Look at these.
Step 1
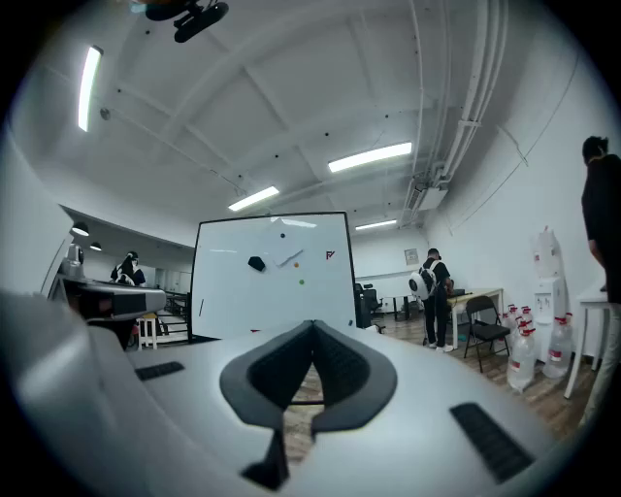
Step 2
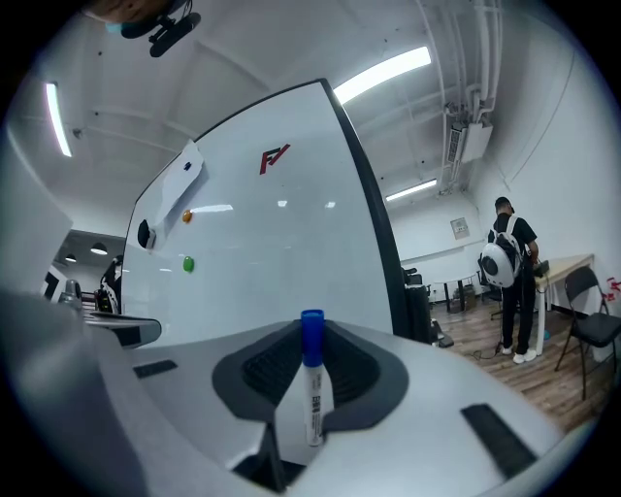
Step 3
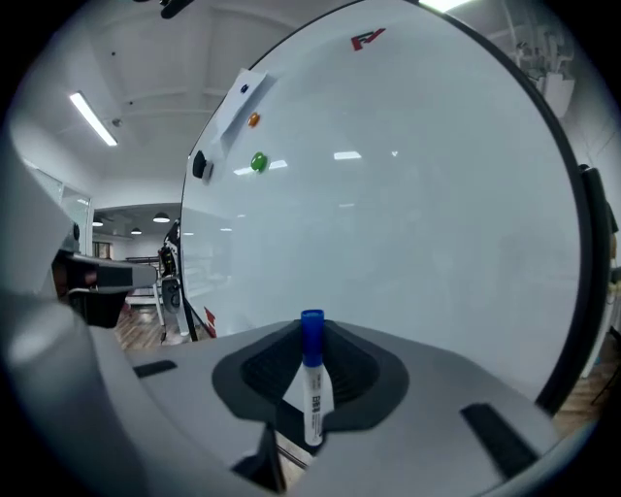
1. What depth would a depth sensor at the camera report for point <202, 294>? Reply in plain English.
The camera sees point <202, 294> at a depth of 40 cm.
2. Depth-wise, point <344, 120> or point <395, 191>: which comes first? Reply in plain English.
Depth-wise, of point <344, 120> and point <395, 191>, the nearer is point <395, 191>.
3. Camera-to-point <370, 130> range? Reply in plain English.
The camera sees point <370, 130> at a depth of 11 cm.
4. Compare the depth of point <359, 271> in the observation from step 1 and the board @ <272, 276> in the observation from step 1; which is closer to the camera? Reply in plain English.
Between point <359, 271> in the observation from step 1 and the board @ <272, 276> in the observation from step 1, the lens is nearest to the board @ <272, 276> in the observation from step 1.
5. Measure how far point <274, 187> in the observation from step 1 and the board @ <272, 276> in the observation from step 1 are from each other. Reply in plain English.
The distance separating point <274, 187> in the observation from step 1 and the board @ <272, 276> in the observation from step 1 is roughly 198 cm.
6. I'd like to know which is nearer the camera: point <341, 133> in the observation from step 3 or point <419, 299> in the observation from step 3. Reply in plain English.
Of point <341, 133> in the observation from step 3 and point <419, 299> in the observation from step 3, the camera is closer to point <419, 299> in the observation from step 3.
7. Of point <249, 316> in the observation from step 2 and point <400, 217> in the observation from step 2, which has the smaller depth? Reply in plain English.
Of point <249, 316> in the observation from step 2 and point <400, 217> in the observation from step 2, nearest the camera position is point <249, 316> in the observation from step 2.
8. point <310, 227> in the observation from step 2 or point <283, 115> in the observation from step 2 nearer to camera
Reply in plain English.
Between point <310, 227> in the observation from step 2 and point <283, 115> in the observation from step 2, the one closer to the camera is point <310, 227> in the observation from step 2.
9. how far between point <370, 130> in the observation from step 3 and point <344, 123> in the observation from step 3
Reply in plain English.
The distance from point <370, 130> in the observation from step 3 to point <344, 123> in the observation from step 3 is 3 cm.
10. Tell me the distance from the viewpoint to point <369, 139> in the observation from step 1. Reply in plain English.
In camera coordinates, point <369, 139> in the observation from step 1 has a depth of 234 cm.
